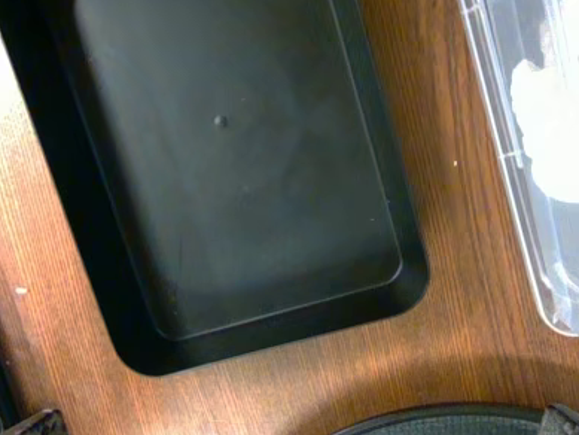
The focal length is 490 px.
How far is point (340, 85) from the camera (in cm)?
28.9
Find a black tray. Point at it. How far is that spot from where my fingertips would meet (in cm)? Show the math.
Where the fingertips would meet: pixel (303, 434), depth ~ 9.5 cm
Black tray: pixel (203, 93), depth ~ 29.5 cm
Ahead = object depth - fingertip depth = 29.5 - 9.5 = 20.0 cm
Right of the fingertips ~ -6.3 cm
Down from the fingertips ~ -13.7 cm
Distance = sqrt(ahead**2 + right**2 + down**2) = sqrt(20.0**2 + (-6.3)**2 + (-13.7)**2) = 25.0 cm
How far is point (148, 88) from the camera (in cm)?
29.7
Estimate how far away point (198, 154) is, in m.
0.301
